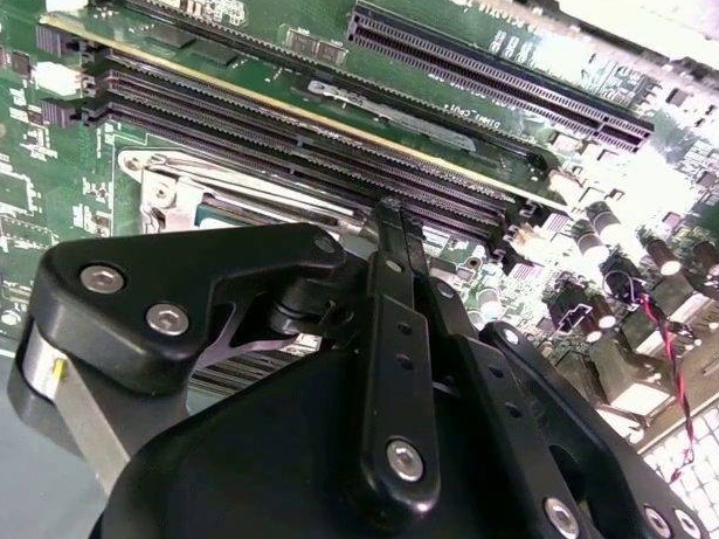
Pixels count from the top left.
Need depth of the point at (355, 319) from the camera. I'd estimate 0.097 meters.
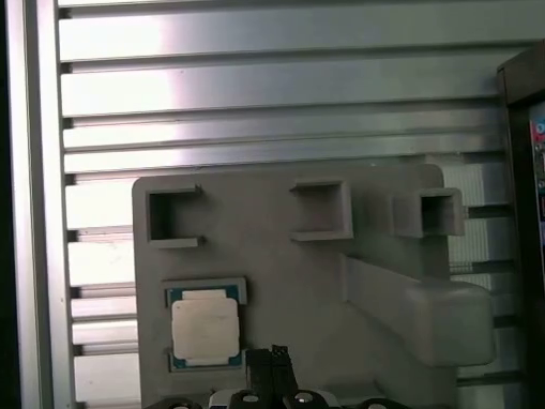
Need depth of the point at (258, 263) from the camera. I'd estimate 0.293 meters.
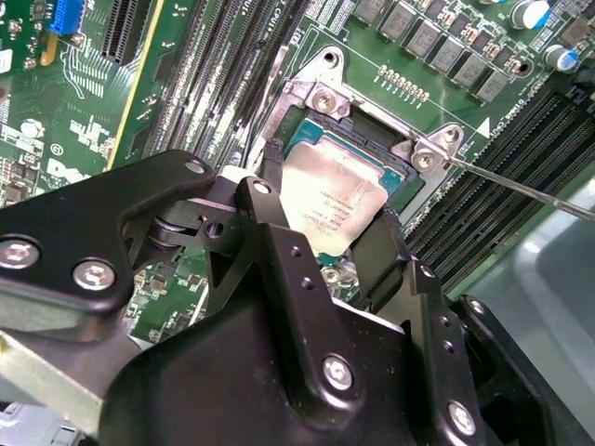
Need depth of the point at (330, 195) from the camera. I'd estimate 0.143 meters.
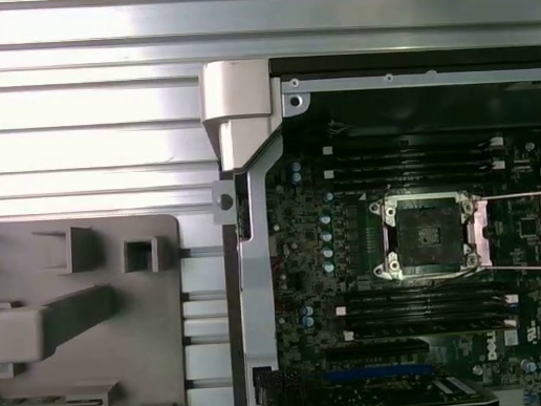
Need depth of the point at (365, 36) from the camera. I'd estimate 0.403 meters.
